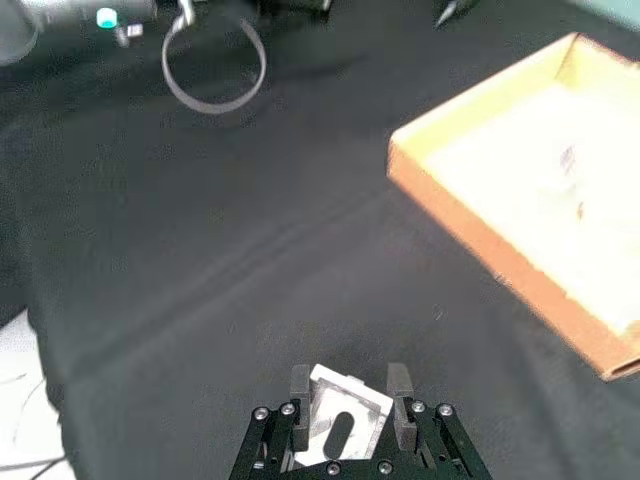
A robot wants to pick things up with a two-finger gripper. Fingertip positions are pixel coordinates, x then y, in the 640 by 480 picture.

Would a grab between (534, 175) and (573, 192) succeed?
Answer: No

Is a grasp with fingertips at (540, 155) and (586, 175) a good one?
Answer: Yes

